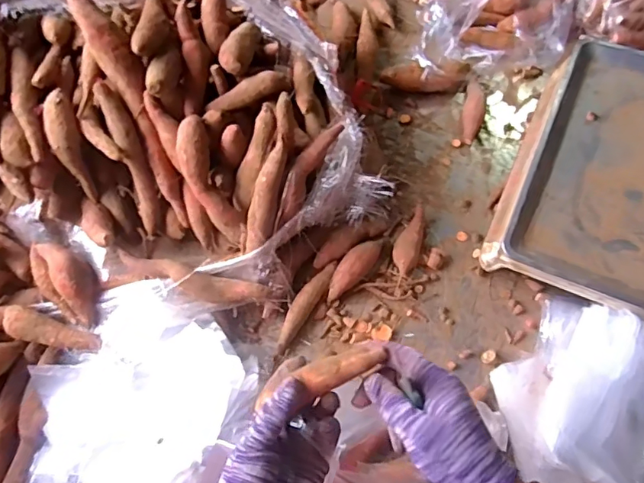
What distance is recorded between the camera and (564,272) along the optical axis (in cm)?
56.1

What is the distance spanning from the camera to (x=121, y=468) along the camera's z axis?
542 millimetres

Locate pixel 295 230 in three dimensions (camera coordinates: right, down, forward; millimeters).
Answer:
(-30, -13, 640)

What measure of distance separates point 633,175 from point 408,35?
0.41 meters

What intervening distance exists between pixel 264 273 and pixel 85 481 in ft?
0.95

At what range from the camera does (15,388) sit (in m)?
0.66

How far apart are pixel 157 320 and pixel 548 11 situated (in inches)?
27.46

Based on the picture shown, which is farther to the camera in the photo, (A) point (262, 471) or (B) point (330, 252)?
(B) point (330, 252)

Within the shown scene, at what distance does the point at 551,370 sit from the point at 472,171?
0.963ft

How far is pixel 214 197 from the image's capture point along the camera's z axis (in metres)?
0.62

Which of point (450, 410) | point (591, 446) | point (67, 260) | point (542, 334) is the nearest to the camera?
point (450, 410)

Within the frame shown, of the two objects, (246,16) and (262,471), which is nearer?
(262,471)

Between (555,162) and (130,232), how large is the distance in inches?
21.45

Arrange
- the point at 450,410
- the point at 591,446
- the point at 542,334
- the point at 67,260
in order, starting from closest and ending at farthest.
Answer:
the point at 450,410
the point at 591,446
the point at 542,334
the point at 67,260

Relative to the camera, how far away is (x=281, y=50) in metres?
0.64

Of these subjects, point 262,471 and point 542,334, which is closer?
point 262,471

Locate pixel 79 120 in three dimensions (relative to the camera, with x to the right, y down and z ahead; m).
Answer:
(-0.284, -0.143, 0.639)

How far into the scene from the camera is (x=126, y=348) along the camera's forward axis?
634 mm

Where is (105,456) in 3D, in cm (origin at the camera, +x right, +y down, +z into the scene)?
(-22.2, 22.4, 55.2)

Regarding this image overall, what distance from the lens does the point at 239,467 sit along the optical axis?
0.38 metres

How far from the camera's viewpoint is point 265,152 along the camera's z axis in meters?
0.60

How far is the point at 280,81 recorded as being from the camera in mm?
625

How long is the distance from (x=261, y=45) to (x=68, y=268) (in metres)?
0.37
